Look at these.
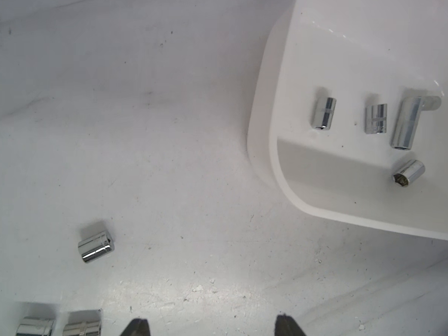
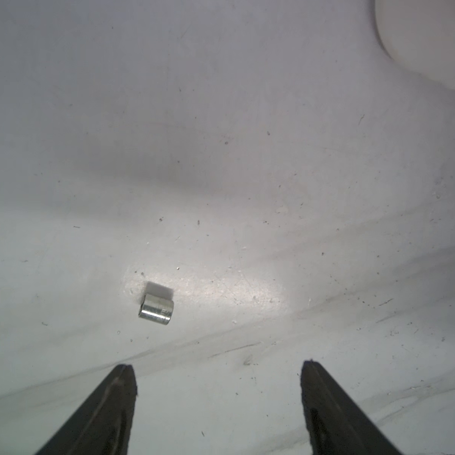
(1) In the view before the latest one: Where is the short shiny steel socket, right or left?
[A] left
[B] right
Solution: B
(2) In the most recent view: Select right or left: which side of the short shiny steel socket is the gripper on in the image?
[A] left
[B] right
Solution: B
